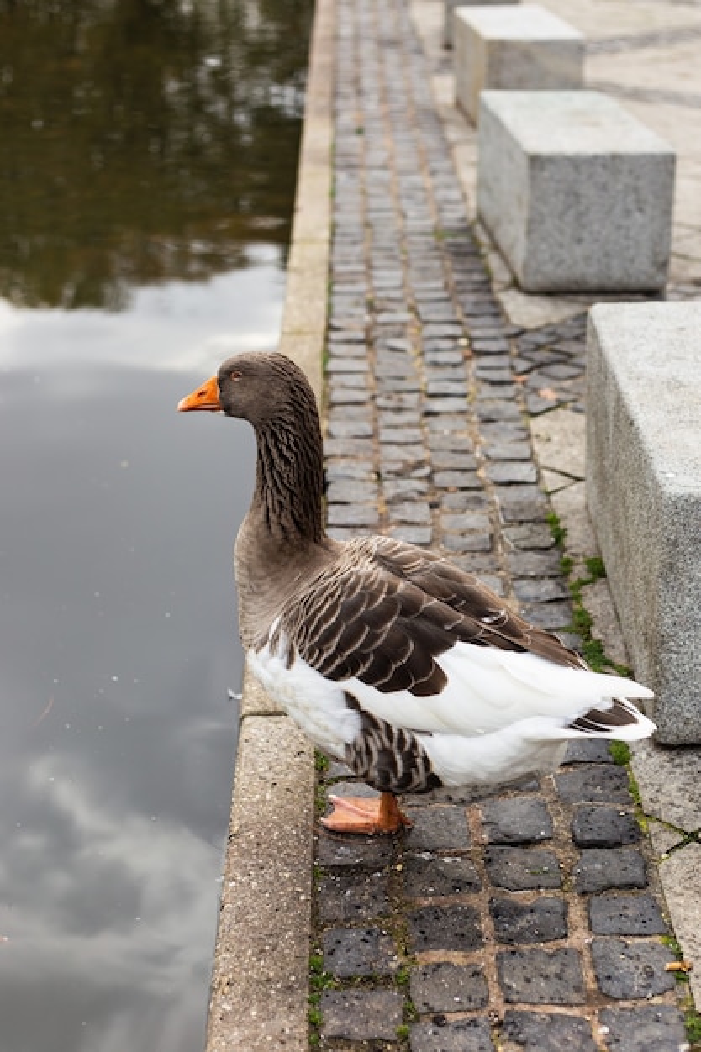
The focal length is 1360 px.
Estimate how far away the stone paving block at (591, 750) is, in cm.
443.4
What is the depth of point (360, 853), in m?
4.039
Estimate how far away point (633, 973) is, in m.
3.568
